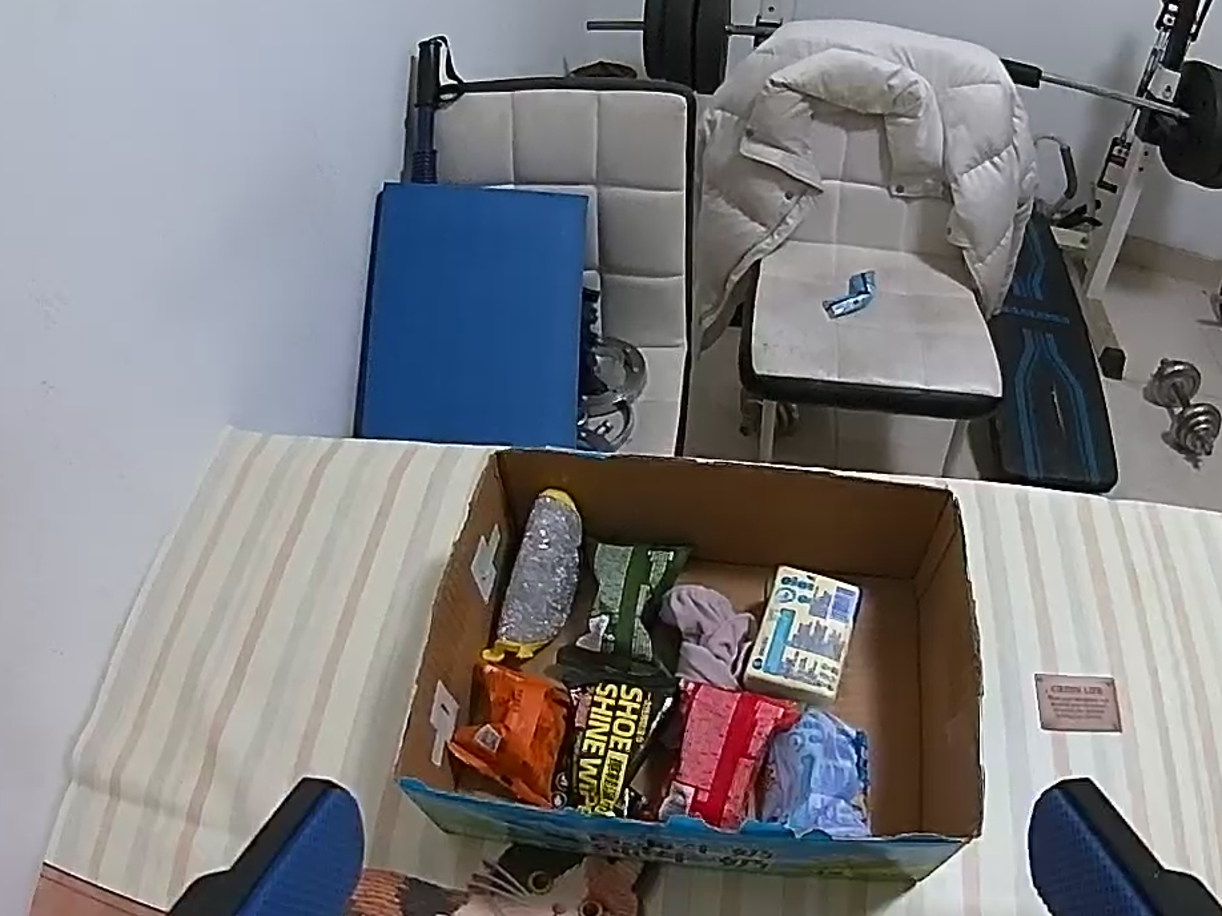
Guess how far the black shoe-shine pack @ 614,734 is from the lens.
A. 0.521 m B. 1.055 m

A. 0.521 m

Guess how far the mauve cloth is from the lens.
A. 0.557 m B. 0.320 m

A. 0.557 m

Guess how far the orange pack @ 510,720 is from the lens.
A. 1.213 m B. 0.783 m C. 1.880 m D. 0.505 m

D. 0.505 m

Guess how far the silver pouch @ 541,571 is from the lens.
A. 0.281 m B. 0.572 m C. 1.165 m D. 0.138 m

B. 0.572 m

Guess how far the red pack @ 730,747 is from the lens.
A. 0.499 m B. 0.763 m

A. 0.499 m

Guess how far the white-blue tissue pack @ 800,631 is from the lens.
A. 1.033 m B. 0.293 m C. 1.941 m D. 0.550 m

D. 0.550 m

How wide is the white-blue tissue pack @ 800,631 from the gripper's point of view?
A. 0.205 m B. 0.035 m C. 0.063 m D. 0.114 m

C. 0.063 m

